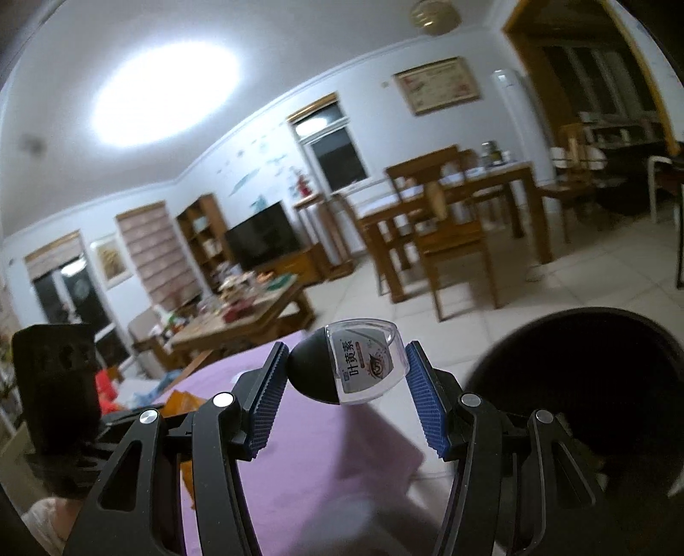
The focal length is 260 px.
| distant one of the spot at pixel <499, 217>, the spot at pixel <253, 128> | The spot at pixel <253, 128>. |
| shallower of the spot at pixel <381, 239> and the spot at pixel <235, 82> | The spot at pixel <381, 239>. |
| the spot at pixel <513, 219> depth from viewpoint | 7 feet. |
| the spot at pixel <510, 137> camera range | 9 feet. |
